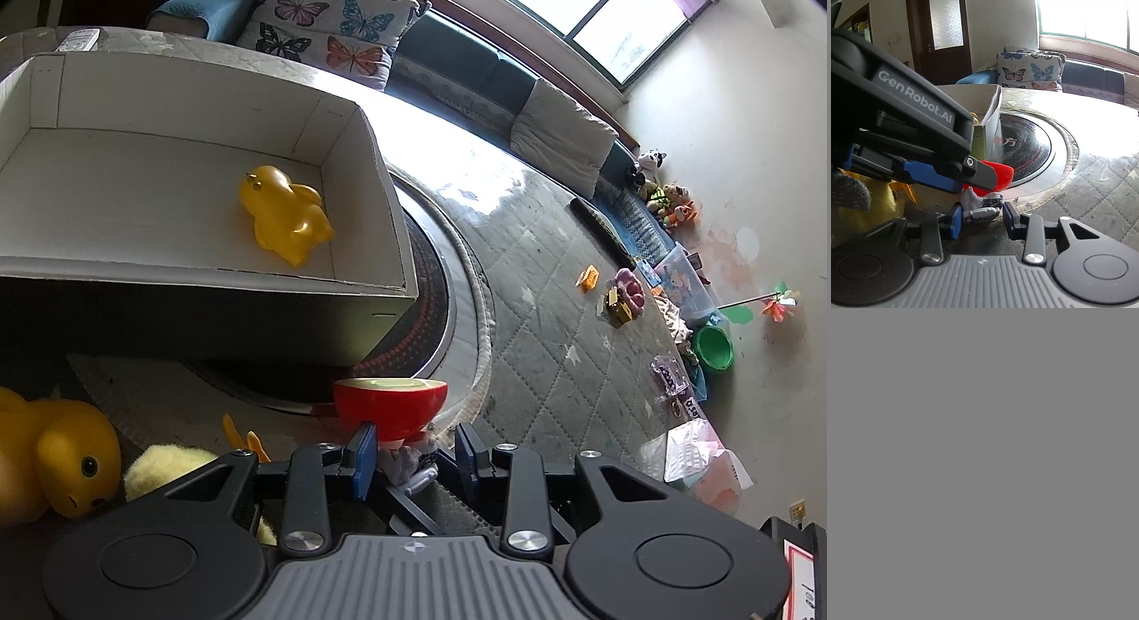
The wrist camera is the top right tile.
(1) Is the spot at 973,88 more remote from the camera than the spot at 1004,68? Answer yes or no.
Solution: no
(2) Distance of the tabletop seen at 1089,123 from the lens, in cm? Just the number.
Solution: 34
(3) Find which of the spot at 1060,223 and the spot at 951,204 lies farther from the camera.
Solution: spot at 951,204
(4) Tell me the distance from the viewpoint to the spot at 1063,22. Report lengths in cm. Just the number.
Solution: 181
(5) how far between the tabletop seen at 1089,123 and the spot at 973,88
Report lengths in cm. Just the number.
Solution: 26
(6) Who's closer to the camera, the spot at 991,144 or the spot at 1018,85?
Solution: spot at 991,144
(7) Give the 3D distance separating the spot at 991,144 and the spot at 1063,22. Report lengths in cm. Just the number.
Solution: 268
